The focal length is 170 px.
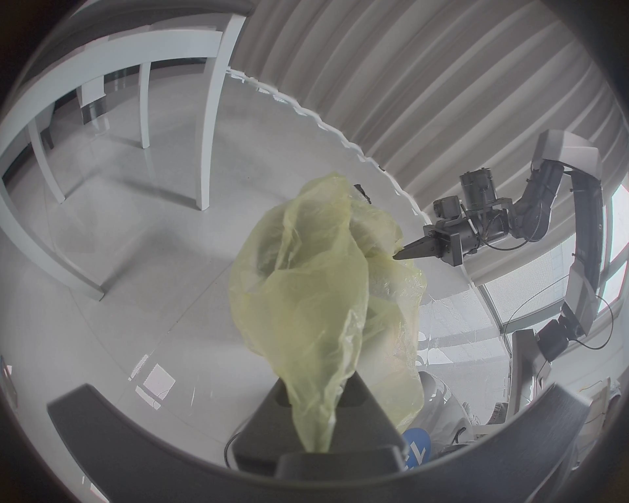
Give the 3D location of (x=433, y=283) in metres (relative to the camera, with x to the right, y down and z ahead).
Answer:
(0.686, 0.178, 0.857)

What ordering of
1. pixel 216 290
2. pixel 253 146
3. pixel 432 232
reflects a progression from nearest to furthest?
1. pixel 432 232
2. pixel 216 290
3. pixel 253 146

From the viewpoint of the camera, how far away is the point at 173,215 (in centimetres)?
35.3

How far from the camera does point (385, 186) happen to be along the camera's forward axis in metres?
1.089

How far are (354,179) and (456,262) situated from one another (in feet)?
2.681

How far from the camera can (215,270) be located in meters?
0.359

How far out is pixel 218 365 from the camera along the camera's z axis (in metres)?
0.272

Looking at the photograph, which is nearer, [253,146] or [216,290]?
[216,290]

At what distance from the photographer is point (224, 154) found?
52.3cm

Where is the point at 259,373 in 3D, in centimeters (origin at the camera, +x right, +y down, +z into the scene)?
(-11.6, 25.4, 30.0)

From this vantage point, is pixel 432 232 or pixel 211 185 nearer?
pixel 432 232

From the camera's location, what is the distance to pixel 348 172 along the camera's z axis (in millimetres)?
897

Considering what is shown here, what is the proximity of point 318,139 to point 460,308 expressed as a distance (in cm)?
149.6

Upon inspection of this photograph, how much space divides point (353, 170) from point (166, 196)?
0.929 m

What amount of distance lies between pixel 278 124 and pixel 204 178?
0.728 metres

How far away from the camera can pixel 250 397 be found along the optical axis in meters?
0.268

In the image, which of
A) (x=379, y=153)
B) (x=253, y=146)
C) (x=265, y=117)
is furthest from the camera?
(x=379, y=153)

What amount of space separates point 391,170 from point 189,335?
1476 mm

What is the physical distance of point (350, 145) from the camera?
1113mm

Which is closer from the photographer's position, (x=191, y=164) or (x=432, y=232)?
(x=432, y=232)

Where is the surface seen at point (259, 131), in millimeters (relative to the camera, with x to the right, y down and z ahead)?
(-264, -583, 692)

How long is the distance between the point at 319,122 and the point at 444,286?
4.738 feet

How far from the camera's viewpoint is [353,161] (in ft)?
3.331
